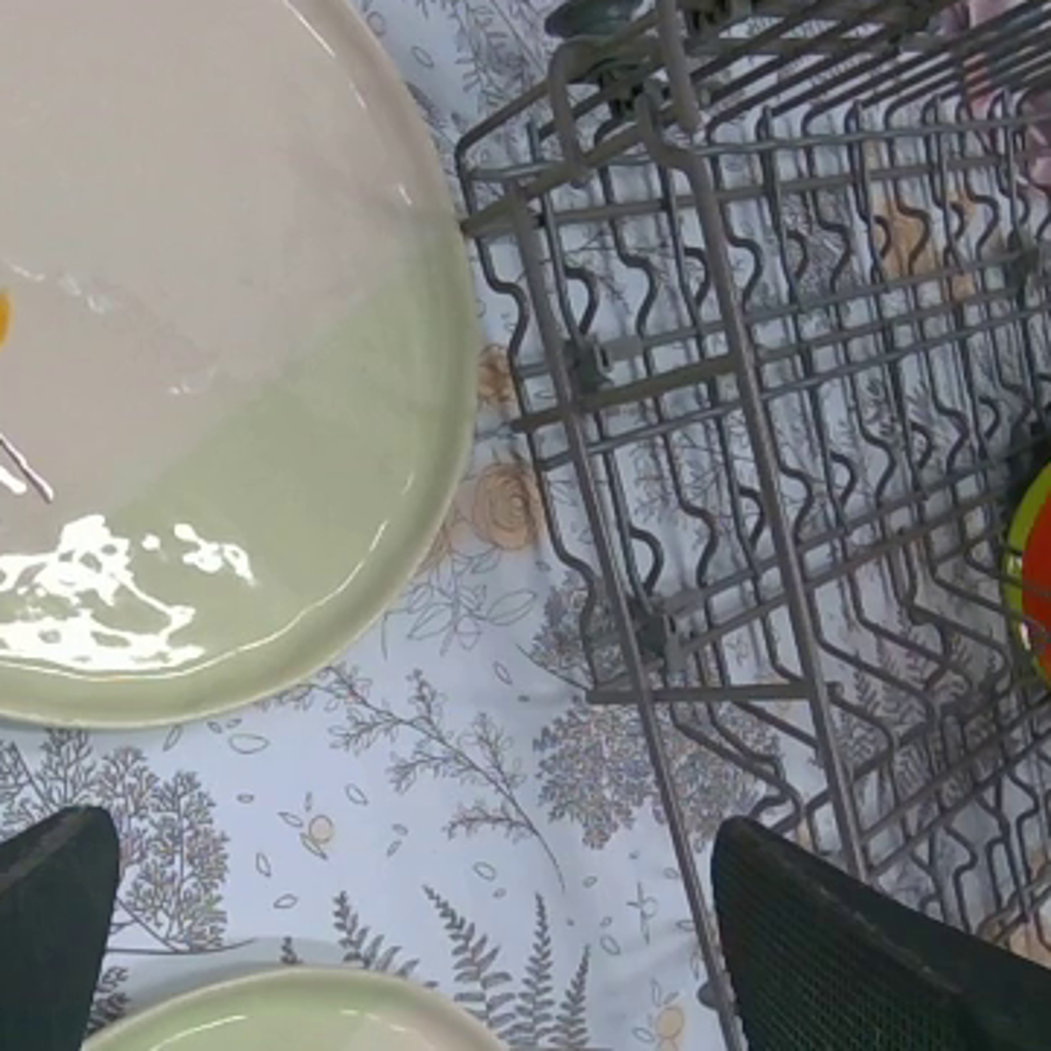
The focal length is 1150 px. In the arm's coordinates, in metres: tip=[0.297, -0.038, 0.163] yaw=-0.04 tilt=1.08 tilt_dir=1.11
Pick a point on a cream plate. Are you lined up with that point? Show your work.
Cream plate: pixel (42, 333)
Spot straight below the gripper: (38, 809)
Gap right in the picture ≈ -0.004 m
Gap up in the picture ≈ 0.111 m
Picture right, in the arm's axes = (cos(yaw), sin(yaw)) = (cos(-0.04), sin(-0.04)) = (0.999, -0.040)
Picture up, in the arm's axes = (-sin(yaw), cos(yaw)) = (0.040, 0.999)
Move = gap right × picture right + gap up × picture up = -0.004 × (0.999, -0.040) + 0.111 × (0.040, 0.999) = (0.000, 0.111) m
Target = tip + move = (0.297, -0.038) + (0.000, 0.111) = (0.297, 0.073) m
Length of the move = √(0.000² + 0.111²) = 0.111 m
Lined up (within 0.02 m)? 0.111 ≥ 0.02, so no
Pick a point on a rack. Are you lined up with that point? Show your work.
Rack: pixel (767, 216)
Spot straight below the gripper: (38, 809)
Gap right in the picture ≈ 0.255 m
Gap up in the picture ≈ 0.212 m
Picture right, in the arm's axes = (cos(yaw), sin(yaw)) = (cos(-0.04), sin(-0.04)) = (0.999, -0.040)
Picture up, in the arm's axes = (-sin(yaw), cos(yaw)) = (0.040, 0.999)
Move = gap right × picture right + gap up × picture up = 0.255 × (0.999, -0.040) + 0.212 × (0.040, 0.999) = (0.263, 0.202) m
Target = tip + move = (0.297, -0.038) + (0.263, 0.202) = (0.560, 0.164) m
Length of the move = √(0.263² + 0.202²) = 0.332 m
Lined up (within 0.02 m)? 0.332 ≥ 0.02, so no
